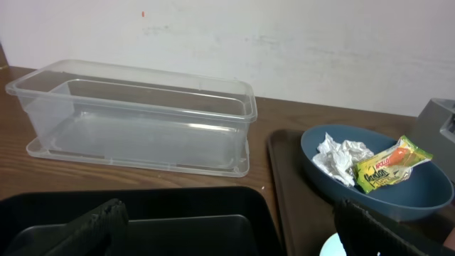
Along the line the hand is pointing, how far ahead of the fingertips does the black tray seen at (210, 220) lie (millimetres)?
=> 132
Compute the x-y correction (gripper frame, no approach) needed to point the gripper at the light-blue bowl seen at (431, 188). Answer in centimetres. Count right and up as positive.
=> [28.3, -14.3]
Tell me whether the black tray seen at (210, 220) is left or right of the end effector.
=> left
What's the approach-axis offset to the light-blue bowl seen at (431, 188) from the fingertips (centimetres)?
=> 17.9
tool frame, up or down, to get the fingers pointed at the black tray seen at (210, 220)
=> down
